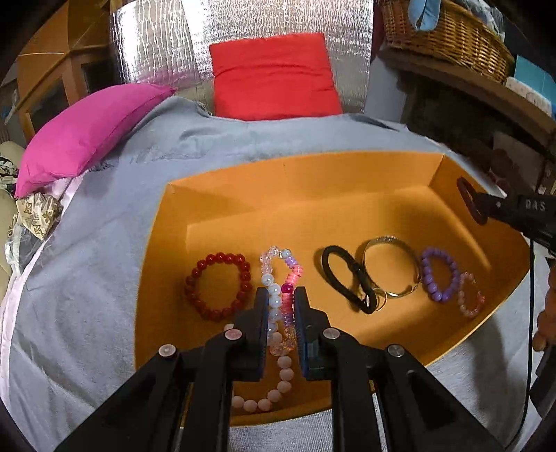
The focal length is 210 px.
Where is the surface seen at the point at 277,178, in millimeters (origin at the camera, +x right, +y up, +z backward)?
(-1, 61, -211)

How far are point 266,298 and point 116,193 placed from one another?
1.165 ft

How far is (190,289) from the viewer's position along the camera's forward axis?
0.171 m

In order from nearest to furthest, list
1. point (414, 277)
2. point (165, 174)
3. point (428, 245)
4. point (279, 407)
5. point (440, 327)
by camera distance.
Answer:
point (279, 407) → point (440, 327) → point (414, 277) → point (428, 245) → point (165, 174)

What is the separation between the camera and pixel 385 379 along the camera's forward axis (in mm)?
55

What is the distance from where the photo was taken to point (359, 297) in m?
0.160

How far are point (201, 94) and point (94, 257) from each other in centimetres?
75.3

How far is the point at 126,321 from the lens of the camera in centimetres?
15.6

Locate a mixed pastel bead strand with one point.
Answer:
[278, 306]

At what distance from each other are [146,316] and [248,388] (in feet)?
0.274

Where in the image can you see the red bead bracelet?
(218, 286)

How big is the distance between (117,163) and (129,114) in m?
0.104

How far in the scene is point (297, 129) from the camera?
1.374 ft

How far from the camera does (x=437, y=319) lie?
138 mm

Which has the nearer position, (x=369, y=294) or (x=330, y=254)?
(x=369, y=294)

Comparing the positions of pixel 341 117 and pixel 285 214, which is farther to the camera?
pixel 341 117

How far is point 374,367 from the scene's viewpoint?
2.45 inches

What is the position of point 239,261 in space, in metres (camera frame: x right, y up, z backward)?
(-0.033, -0.020, -0.183)

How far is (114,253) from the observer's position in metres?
0.210
